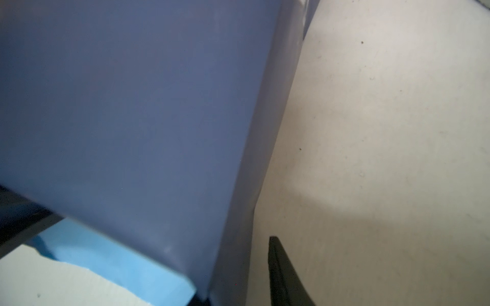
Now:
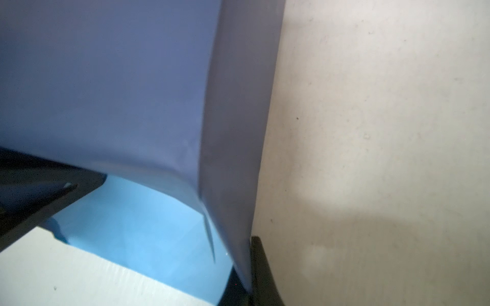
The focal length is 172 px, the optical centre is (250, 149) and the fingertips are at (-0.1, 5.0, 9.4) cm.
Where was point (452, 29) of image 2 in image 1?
[441, 87]
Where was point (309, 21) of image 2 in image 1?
[317, 58]
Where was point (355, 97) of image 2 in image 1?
[354, 136]
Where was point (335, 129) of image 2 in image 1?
[334, 164]
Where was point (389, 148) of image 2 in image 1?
[380, 187]
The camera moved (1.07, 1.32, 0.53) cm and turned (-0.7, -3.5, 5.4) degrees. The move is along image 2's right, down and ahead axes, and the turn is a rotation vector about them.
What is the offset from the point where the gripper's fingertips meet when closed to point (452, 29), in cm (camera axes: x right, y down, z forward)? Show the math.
Match in image 1: (441, 87)
Lens distortion: small
Corrected for the turn = (441, 87) rotated by (0.7, 3.5, -5.4) degrees = (460, 60)
Shift in y = 60 - 29 = 31 px
Pixels from centre = 60 - 149 = -89 px
Depth = (focal length · move down - pixels from centre · move ahead) / shift = (172 · 1.32 - (-89) · 0.53) / 31 = (227.04 - (-47.17)) / 31 = 274.21 / 31 = 8.8 cm
Right of the camera ≈ 10.5 cm
Down from the camera ≈ -5.8 cm
From the fingertips = (right, down, depth) - fingertips = (10.5, -5.8, 8.8) - (-0.1, 5.0, 9.4) = (10.6, -10.8, -0.6) cm
Between the fingers? no
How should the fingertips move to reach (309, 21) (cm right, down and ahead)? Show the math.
Match in image 1: (317, 58)
Lens distortion: small
Corrected for the turn = (317, 58) rotated by (0.7, 3.5, -5.4) degrees = (321, 46)
Shift in y = 46 - 21 = 25 px
Pixels from centre = 46 - 149 = -103 px
Depth = (focal length · move down - pixels from centre · move ahead) / shift = (172 · 1.32 - (-103) · 0.53) / 25 = (227.04 - (-54.59)) / 25 = 281.63 / 25 = 11.3 cm
Right of the camera ≈ 3.9 cm
Down from the camera ≈ -7.9 cm
From the fingertips = (right, down, depth) - fingertips = (3.9, -7.9, 11.3) - (-0.1, 5.0, 9.4) = (4.0, -12.9, 1.9) cm
Between the fingers? no
